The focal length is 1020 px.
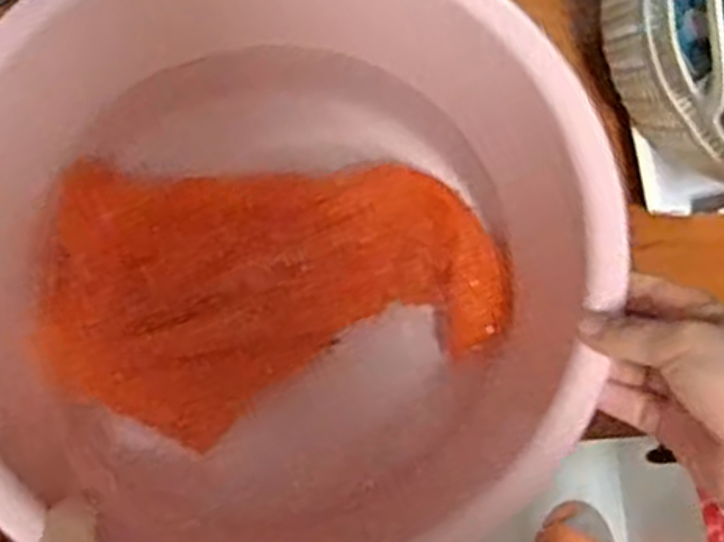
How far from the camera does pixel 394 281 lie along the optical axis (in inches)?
23.37

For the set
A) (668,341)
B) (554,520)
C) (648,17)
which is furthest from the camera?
(554,520)

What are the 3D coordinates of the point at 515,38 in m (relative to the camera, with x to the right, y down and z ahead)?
(0.078, -0.118, 0.517)

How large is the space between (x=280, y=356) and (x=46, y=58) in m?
0.21

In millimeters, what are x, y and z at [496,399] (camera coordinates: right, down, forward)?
(76, 72, 581)

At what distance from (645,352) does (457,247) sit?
17.0cm

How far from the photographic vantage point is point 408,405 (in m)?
0.59

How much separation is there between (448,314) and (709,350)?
0.652 ft

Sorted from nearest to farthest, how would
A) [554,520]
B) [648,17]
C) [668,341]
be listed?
[668,341] < [648,17] < [554,520]

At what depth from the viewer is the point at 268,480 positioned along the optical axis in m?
0.56

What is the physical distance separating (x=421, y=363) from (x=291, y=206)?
118 mm

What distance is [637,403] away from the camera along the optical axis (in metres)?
0.48

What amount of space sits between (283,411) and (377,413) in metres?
0.05

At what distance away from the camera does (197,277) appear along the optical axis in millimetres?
569

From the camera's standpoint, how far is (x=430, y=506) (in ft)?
1.84

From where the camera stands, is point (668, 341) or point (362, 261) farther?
point (362, 261)

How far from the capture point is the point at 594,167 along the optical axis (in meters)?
0.50

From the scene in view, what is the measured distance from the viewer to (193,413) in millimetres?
569

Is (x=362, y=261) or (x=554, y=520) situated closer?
(x=362, y=261)

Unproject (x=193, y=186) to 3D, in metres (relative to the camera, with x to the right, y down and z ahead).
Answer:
(-0.094, -0.047, 0.566)

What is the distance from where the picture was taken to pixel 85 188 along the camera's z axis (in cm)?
54.1

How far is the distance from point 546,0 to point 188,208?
0.958 ft
